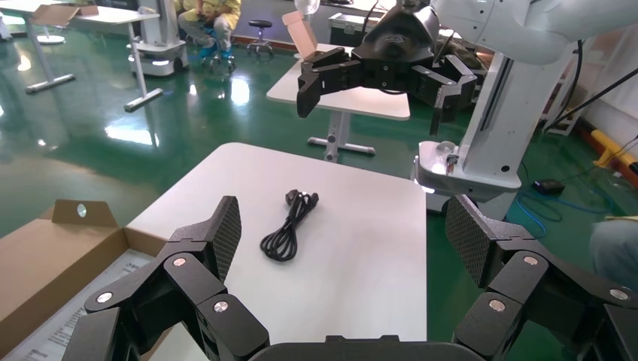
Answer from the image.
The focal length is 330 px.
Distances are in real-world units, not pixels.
Please determine how far apart pixel (141, 177) and pixel (457, 304) are. -> 6.8 ft
Please determine how far apart pixel (370, 179) and pixel (408, 130) are. -> 8.5 ft
Please determine how far apart pixel (59, 62) and pixel (222, 44) are. -> 7.0 ft
What's the camera-distance offset of pixel (141, 177) beyond pixel (457, 304)? -> 2.0 ft
Determine whether pixel (59, 62) is positioned at a distance of less than 10 ft from the camera. -> No
In this picture, how far from the camera is pixel (408, 130)? -> 10.8 ft
nearer the camera? pixel (370, 179) or pixel (222, 44) -> Pixel (370, 179)
